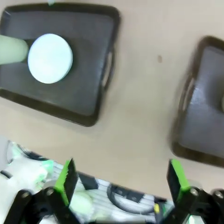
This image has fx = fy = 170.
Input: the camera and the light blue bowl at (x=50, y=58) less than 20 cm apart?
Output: No
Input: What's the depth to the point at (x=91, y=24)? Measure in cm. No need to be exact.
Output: 36
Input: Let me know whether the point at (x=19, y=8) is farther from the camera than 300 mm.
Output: Yes
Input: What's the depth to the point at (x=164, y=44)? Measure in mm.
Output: 343
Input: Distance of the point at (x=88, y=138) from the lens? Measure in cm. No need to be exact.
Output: 44
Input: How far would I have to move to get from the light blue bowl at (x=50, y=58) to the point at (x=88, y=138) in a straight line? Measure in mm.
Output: 226
